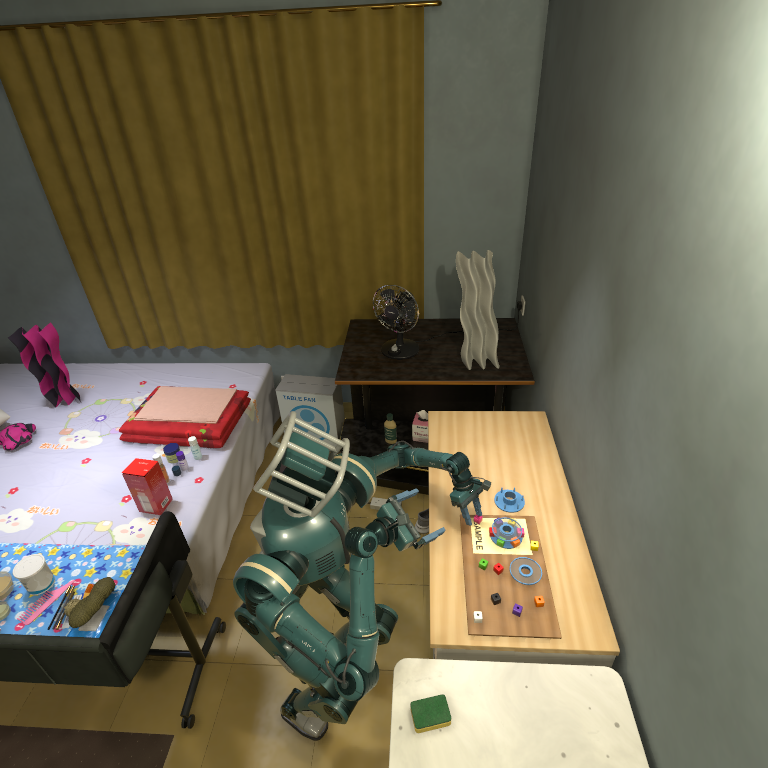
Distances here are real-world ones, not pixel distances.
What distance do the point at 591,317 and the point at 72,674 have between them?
202.1 centimetres

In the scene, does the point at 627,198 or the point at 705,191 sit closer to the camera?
the point at 705,191

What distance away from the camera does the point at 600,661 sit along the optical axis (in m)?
1.469

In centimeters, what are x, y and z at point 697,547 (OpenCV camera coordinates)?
(62.9, 32.8, 103.6)

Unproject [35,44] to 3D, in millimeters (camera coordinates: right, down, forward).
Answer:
(-1673, -1629, 2479)

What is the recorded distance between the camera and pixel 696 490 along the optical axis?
1040mm

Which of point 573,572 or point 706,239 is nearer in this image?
point 706,239

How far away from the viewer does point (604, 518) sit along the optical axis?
5.157 feet

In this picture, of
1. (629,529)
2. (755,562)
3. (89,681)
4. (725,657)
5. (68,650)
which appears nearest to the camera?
(755,562)

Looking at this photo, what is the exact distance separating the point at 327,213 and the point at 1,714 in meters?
2.704

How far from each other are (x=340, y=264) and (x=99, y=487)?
5.619ft

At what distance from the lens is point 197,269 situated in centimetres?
305.9

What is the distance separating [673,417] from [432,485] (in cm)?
99.0

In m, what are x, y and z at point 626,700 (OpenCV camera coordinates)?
(0.634, 0.827, 1.350)

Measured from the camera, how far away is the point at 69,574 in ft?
6.445

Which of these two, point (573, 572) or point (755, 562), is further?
point (573, 572)

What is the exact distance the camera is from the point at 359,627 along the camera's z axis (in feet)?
3.783

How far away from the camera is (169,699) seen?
2.107 m

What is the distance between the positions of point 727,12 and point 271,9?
2.103 m

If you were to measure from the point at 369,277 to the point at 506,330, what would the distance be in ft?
2.806

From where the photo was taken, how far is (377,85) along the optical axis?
2482 mm

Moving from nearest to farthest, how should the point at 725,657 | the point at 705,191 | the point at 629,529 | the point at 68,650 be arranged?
the point at 725,657, the point at 705,191, the point at 629,529, the point at 68,650

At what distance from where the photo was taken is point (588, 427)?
1.726 meters
